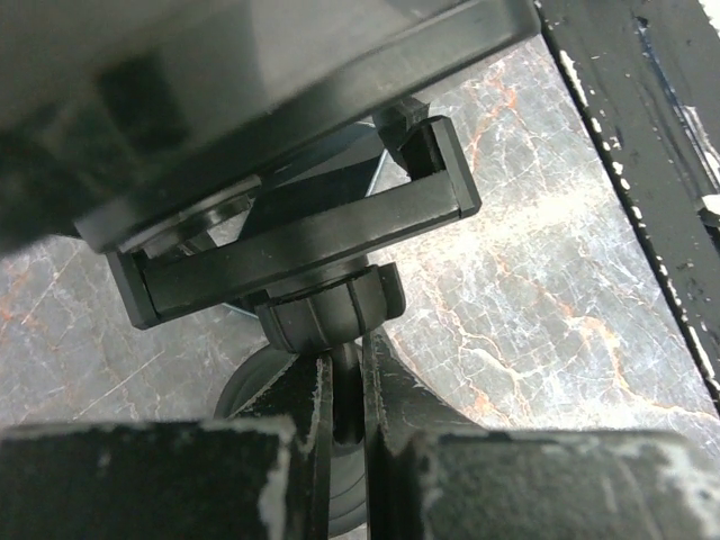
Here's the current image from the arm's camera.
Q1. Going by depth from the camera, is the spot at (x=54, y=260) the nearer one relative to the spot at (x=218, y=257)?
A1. No.

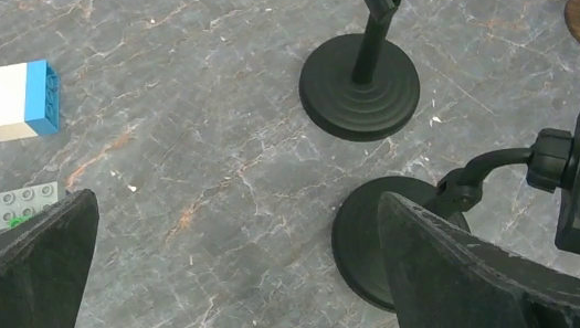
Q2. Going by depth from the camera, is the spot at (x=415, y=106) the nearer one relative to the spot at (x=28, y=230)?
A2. No.

